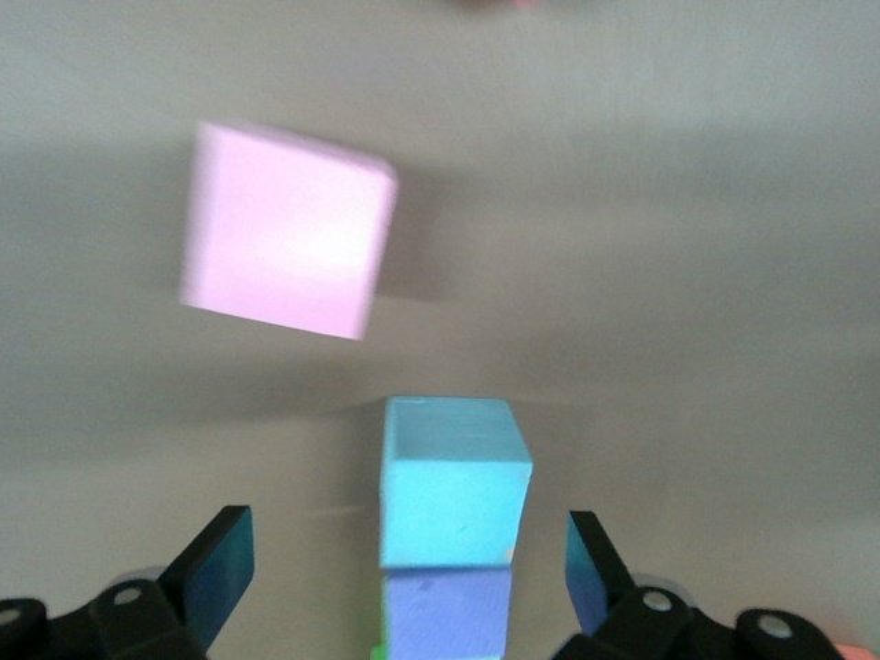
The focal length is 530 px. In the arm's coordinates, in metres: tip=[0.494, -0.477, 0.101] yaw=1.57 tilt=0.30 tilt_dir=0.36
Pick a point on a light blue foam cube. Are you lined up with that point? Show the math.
Light blue foam cube: at (454, 481)
Spot straight below the gripper: (399, 381)
Gap right in the picture ≈ 0.020 m
Gap up in the picture ≈ -0.019 m
Picture right, in the arm's axes = (cos(yaw), sin(yaw)) = (cos(1.57), sin(1.57)) = (0.001, 1.000)
Picture up, in the arm's axes = (-sin(yaw), cos(yaw)) = (-1.000, 0.001)
Move = gap right × picture right + gap up × picture up = 0.020 × (0.001, 1.000) + (-0.019) × (-1.000, 0.001) = (0.019, 0.020) m
Target = tip + move = (0.494, -0.477) + (0.019, 0.020) = (0.513, -0.457) m
Length of the move = √(0.019² + 0.020²) = 0.028 m
Lined up (within 0.02 m)? 0.028 ≥ 0.02, so no
